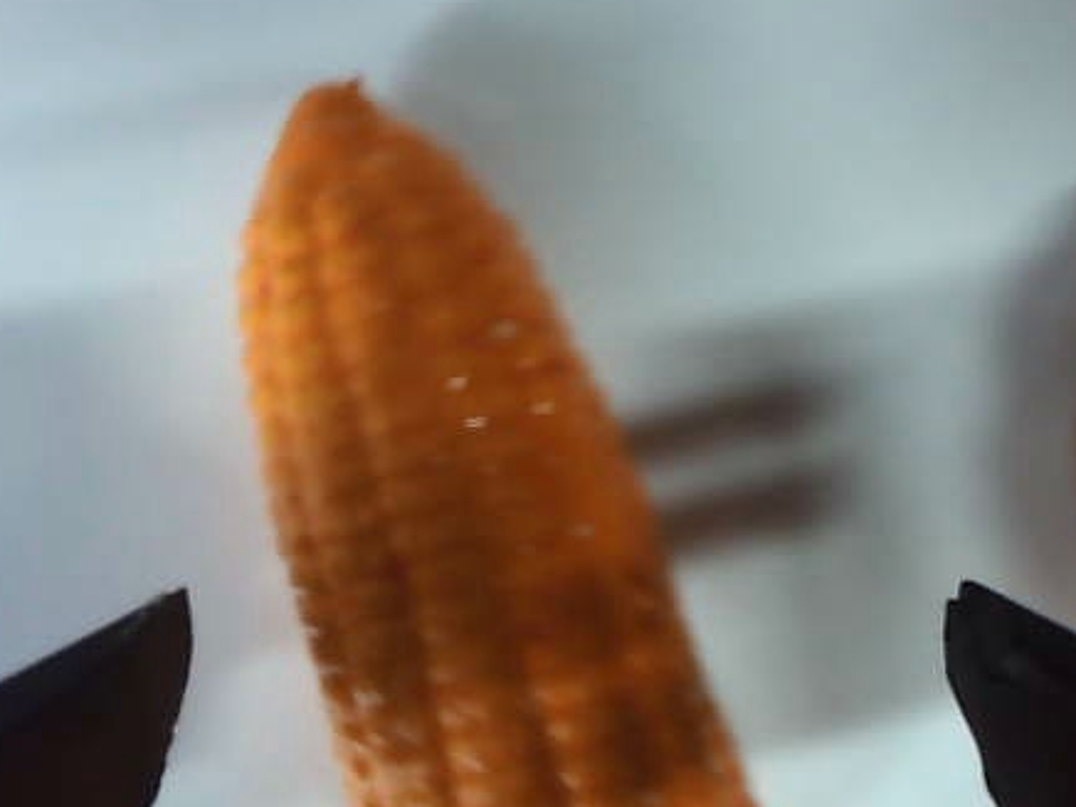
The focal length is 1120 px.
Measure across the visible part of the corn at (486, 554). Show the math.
Physical size ≈ 3.8 cm
Opposite edges: (298, 602), (652, 513)
Size in pixels = √((652 − 298)² + (602 − 513)²) = 365 px
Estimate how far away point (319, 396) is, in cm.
11.3
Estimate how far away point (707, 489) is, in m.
0.164
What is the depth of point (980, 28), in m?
0.168
